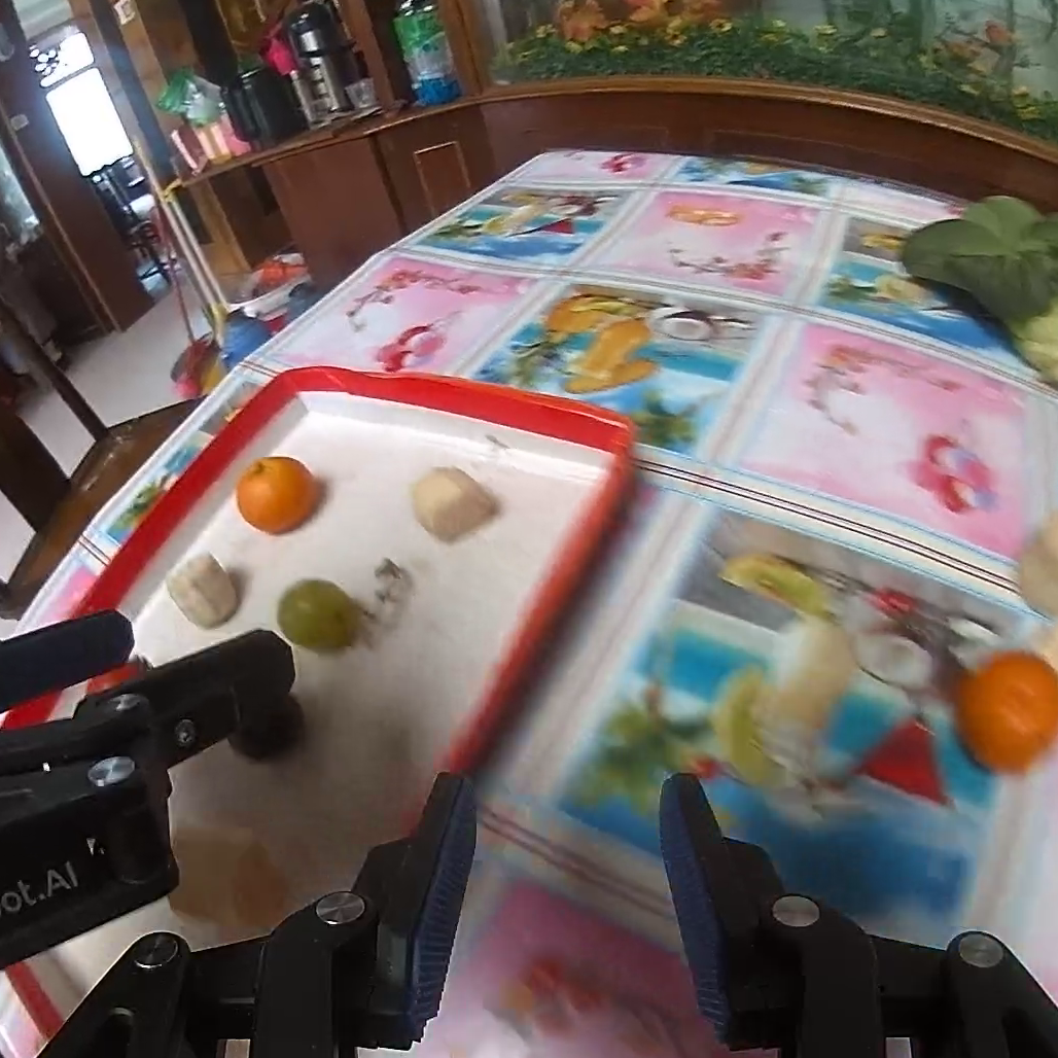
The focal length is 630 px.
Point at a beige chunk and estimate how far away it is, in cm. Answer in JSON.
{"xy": [448, 502], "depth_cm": 21.8}
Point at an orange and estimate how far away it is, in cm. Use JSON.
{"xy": [1014, 702], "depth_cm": 13.9}
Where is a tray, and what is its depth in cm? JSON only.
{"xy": [408, 707], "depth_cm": 20.0}
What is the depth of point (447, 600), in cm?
22.1
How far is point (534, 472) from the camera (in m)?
0.25
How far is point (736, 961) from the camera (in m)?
0.07
